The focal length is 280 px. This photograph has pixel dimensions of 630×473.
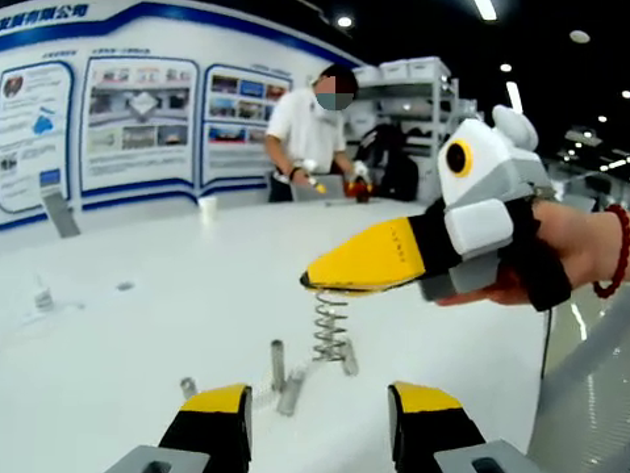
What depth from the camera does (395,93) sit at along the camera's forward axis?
248.0 cm

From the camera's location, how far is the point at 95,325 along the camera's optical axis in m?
0.298

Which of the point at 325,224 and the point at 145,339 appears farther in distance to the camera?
the point at 325,224

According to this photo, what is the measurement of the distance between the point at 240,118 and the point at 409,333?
2461 millimetres

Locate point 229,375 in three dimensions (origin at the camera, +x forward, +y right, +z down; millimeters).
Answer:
(257, -90, 144)

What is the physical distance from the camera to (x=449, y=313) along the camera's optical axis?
0.397 metres

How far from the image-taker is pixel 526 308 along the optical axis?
0.403 metres

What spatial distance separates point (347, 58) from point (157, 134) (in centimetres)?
261.0

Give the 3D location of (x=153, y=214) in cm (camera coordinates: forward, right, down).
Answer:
(196.9, -129.5, -19.3)

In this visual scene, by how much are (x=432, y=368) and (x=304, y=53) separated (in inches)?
127.59

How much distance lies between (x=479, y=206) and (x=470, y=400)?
22.7 centimetres

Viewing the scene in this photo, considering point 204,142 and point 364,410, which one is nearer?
point 364,410

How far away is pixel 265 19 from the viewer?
215.9 cm

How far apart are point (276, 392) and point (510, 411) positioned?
0.246 metres

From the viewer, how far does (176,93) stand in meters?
1.835

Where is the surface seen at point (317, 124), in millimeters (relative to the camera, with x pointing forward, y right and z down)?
(1556, 16, -666)

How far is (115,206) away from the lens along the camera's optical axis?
171.1 cm

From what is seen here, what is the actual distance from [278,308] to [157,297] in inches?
8.16

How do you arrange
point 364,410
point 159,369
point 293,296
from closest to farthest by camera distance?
point 364,410 → point 159,369 → point 293,296

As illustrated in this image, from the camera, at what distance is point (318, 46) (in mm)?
2743

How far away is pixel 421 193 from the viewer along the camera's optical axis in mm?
2393

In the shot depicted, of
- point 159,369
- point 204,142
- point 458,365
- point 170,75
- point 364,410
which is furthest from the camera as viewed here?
point 204,142

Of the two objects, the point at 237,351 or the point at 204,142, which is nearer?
the point at 237,351
